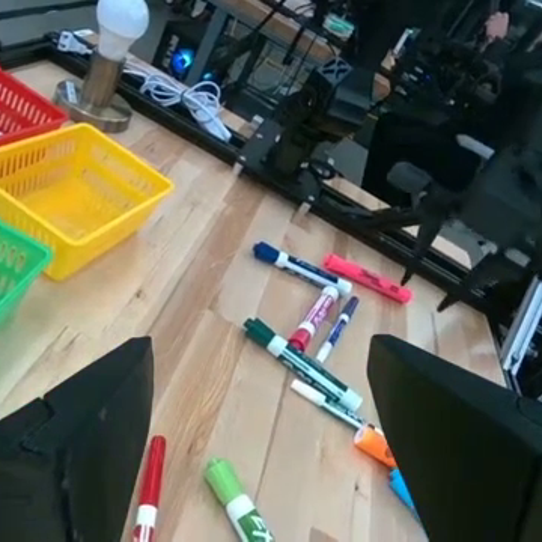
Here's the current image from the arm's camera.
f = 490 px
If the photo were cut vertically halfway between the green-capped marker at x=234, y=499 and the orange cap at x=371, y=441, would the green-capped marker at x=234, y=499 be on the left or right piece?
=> Left
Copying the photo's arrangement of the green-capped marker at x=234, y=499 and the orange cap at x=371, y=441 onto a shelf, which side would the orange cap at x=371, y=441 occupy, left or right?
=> Right
